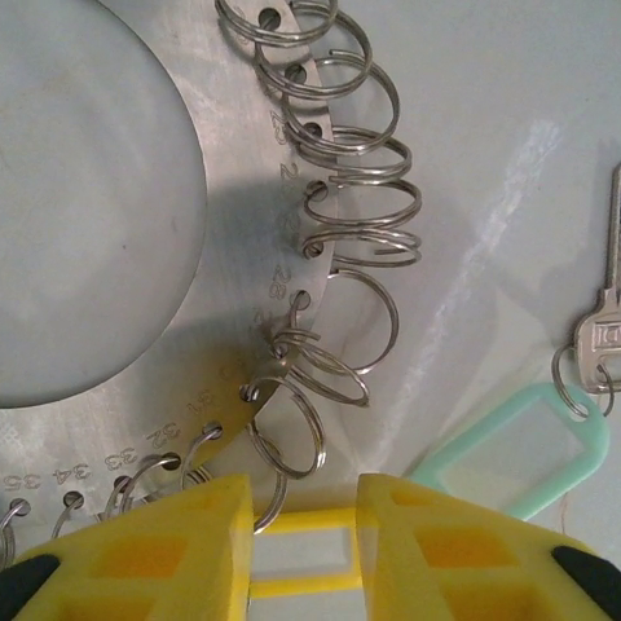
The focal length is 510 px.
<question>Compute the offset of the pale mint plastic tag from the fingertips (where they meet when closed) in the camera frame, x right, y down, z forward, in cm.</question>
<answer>(4.6, 0.8, 2.9)</answer>
